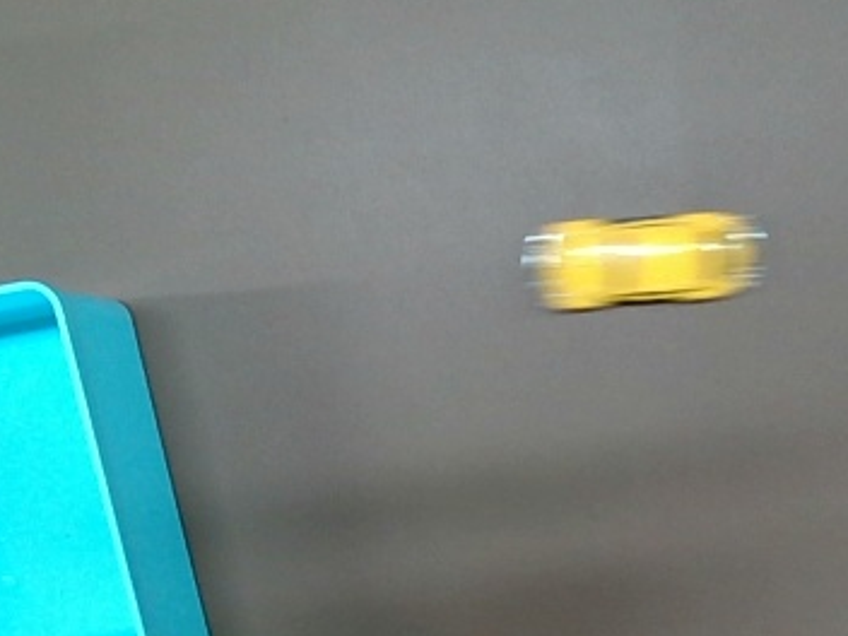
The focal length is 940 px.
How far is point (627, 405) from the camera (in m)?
0.53
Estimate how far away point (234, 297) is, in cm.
52.6
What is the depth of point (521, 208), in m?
0.52
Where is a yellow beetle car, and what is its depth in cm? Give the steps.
Location: (593, 263)
Opposite edges: (526, 268), (759, 254)
Apparent size = √((759 − 526)² + (268 − 254)²) = 233 px
True size ≈ 13.0 cm
Distance from the camera = focal length × true size / apparent size = 940 × 13.0 / 233 = 52.4 cm
